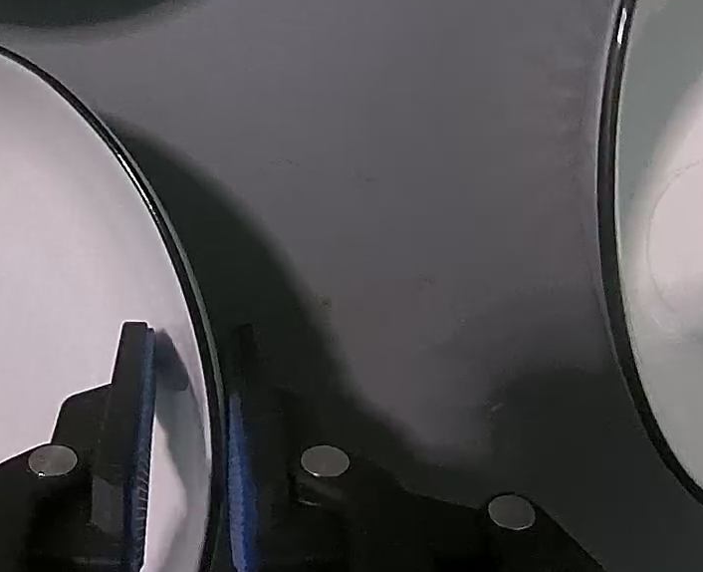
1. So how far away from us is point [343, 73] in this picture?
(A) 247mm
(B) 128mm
(B) 128mm
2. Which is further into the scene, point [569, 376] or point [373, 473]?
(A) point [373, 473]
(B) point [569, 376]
(B) point [569, 376]
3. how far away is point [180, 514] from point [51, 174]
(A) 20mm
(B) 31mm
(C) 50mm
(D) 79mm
(D) 79mm
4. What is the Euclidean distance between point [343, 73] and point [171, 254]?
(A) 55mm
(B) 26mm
(A) 55mm
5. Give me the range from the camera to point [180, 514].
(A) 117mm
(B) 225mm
(A) 117mm
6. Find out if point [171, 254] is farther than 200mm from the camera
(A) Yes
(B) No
(B) No
